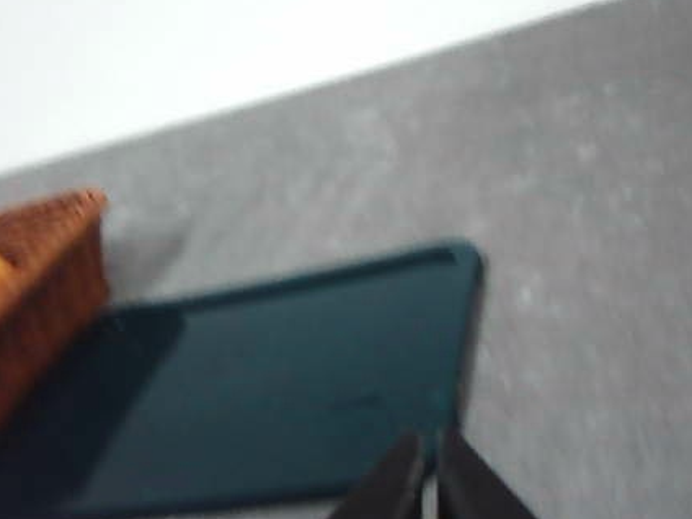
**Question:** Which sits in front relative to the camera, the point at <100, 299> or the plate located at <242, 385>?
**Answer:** The plate located at <242, 385>

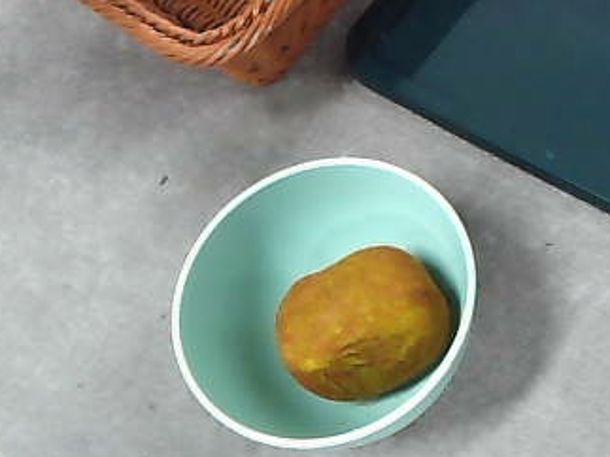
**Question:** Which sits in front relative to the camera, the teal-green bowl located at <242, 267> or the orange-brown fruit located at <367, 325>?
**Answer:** The orange-brown fruit

